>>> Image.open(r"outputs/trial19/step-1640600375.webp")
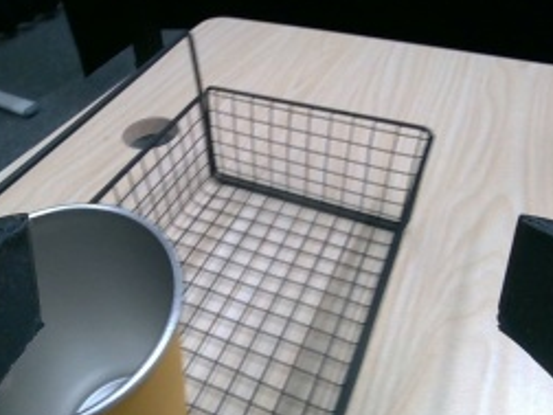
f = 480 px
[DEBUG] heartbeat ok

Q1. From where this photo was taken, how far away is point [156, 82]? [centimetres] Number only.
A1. 47.9

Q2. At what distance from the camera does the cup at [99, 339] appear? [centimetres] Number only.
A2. 21.9

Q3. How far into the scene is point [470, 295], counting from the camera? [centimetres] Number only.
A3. 28.8

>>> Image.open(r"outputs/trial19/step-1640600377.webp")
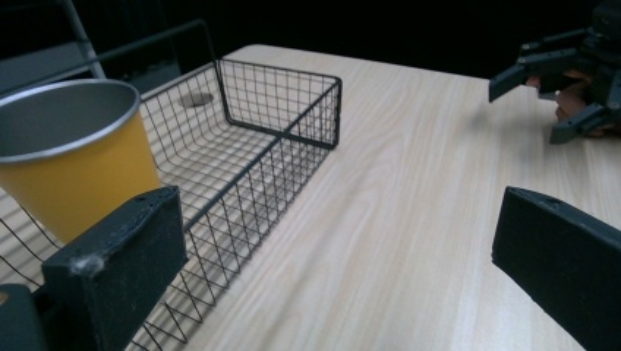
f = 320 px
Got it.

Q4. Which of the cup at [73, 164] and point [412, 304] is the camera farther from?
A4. point [412, 304]

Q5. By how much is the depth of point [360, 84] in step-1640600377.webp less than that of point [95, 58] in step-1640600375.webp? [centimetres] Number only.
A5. 97.0

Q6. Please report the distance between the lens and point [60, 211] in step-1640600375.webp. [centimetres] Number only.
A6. 16.9

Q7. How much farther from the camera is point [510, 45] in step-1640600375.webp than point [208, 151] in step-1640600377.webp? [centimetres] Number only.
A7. 29.9

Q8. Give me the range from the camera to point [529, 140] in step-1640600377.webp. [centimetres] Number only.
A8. 34.9

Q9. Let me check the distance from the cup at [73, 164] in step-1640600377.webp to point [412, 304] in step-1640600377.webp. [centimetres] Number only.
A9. 20.5

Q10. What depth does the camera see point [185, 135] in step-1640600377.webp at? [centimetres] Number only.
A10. 36.9

